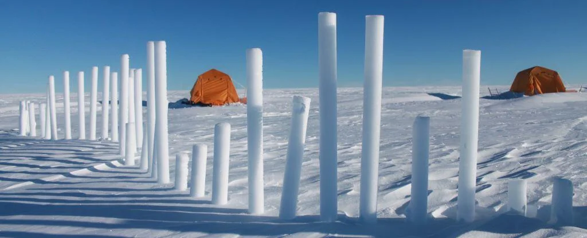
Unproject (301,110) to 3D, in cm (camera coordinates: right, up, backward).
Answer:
(5, 5, -271)

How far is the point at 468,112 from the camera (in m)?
2.60

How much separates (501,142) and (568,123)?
2934 mm

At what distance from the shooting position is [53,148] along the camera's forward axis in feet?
22.2

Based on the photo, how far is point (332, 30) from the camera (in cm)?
255

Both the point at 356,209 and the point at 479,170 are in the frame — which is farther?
the point at 479,170

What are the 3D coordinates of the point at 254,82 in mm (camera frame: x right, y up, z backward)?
(-256, 235, -2893)

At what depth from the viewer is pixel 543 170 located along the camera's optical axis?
390 cm

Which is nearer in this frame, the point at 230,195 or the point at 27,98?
the point at 230,195

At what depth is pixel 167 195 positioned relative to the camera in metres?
3.53

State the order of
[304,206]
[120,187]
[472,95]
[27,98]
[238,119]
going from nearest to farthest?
[472,95] → [304,206] → [120,187] → [238,119] → [27,98]

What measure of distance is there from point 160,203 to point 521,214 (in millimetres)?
2425

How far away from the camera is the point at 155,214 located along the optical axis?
2.99 meters

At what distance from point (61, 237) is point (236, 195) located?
1.26 metres

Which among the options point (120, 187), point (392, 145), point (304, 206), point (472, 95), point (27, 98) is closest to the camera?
point (472, 95)

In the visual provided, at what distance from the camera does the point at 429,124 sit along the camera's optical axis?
259 centimetres

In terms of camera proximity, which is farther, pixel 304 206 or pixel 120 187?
pixel 120 187

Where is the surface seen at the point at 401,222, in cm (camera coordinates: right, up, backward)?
(66, -63, -270)

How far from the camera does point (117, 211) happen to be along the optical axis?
3.07m

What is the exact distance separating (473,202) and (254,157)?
4.51 feet

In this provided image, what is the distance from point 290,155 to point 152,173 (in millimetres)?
2036

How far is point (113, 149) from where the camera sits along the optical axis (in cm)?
652

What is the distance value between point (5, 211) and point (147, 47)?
174 cm
